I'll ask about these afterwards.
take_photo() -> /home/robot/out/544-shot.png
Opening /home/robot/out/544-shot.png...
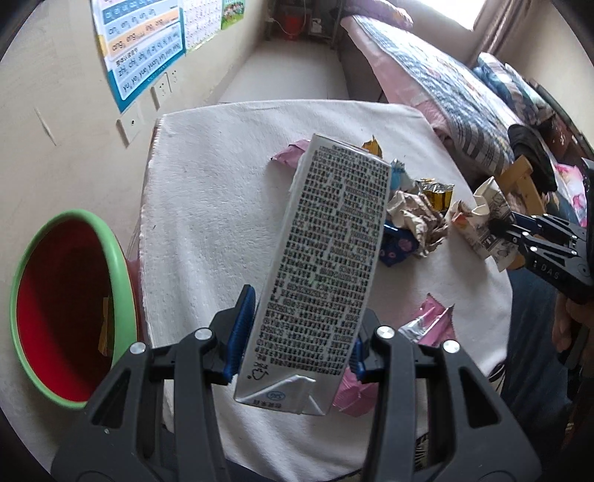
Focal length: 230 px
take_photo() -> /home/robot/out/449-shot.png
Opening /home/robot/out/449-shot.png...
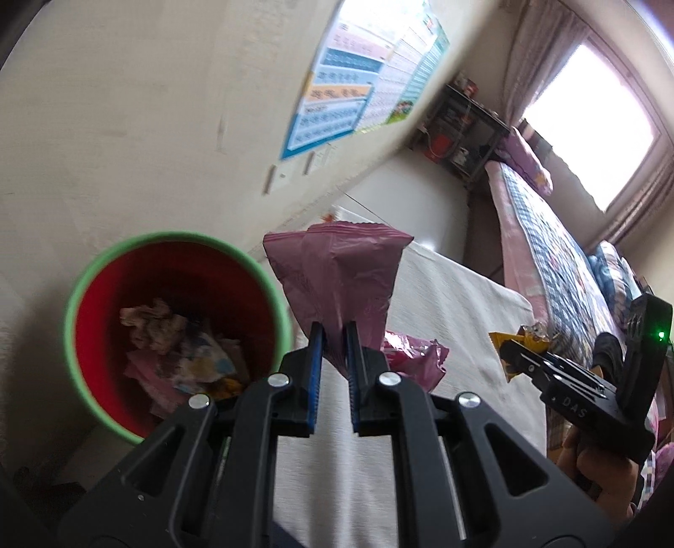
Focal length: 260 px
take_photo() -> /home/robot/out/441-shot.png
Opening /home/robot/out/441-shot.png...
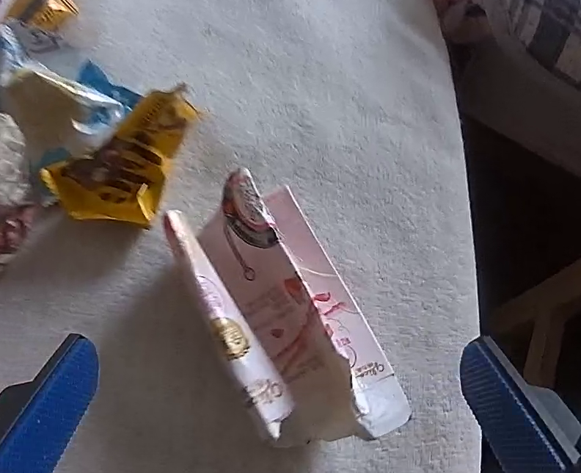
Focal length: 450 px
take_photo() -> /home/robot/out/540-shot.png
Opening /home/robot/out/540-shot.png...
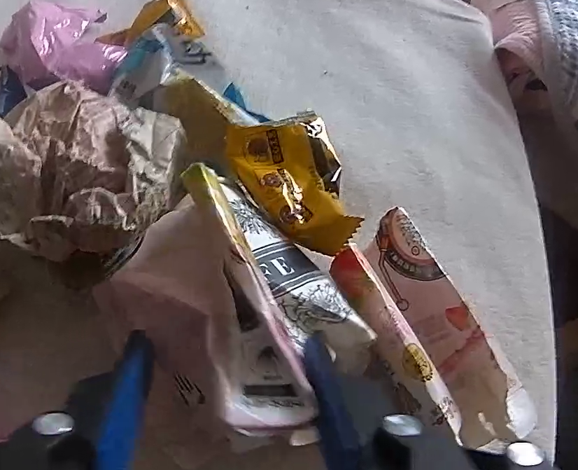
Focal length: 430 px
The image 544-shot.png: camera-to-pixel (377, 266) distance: 246 mm
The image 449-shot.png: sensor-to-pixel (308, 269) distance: 115 mm
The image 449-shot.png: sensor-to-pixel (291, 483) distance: 179 mm
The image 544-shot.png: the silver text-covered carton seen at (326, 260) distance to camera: 77 mm
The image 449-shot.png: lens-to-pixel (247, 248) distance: 736 mm
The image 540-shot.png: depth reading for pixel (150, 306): 118 mm
